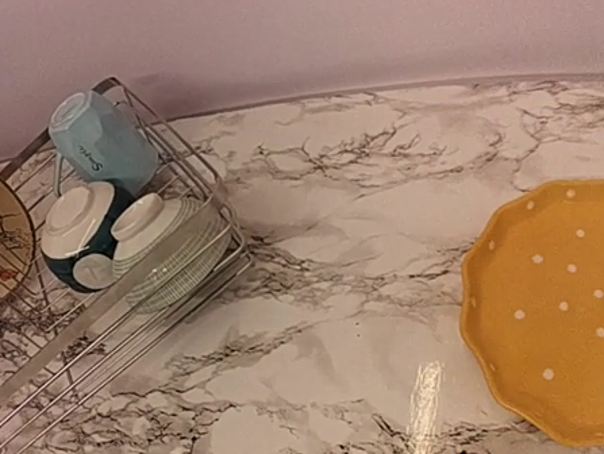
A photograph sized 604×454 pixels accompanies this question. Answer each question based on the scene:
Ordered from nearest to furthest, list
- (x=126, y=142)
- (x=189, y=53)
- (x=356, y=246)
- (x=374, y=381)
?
(x=374, y=381) → (x=356, y=246) → (x=126, y=142) → (x=189, y=53)

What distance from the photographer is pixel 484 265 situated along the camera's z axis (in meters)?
0.314

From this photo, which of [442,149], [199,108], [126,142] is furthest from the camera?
[199,108]

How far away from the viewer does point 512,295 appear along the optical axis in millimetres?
298

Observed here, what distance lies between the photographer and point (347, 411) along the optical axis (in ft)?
0.977

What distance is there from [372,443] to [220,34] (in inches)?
17.32

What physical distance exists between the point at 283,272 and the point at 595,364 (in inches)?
9.89

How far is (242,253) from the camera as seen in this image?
0.404 meters

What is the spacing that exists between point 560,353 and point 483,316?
59mm

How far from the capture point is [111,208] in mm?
396

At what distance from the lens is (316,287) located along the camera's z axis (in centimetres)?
36.6

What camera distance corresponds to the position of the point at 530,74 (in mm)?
434

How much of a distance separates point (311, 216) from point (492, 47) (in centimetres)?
26.1

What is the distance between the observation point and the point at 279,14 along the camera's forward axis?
0.460 meters

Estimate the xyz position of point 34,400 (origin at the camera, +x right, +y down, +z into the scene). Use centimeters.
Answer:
(-26.5, 17.3, 38.8)

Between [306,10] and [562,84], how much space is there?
271 millimetres

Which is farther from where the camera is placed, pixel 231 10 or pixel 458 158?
pixel 231 10

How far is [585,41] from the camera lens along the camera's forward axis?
1.287 ft

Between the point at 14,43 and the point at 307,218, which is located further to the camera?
the point at 14,43

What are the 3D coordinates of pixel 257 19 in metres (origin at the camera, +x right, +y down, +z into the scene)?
(-0.043, -0.225, 0.470)

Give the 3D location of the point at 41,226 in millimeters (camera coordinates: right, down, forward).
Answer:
(-357, -5, 570)

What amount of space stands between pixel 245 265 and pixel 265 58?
253mm
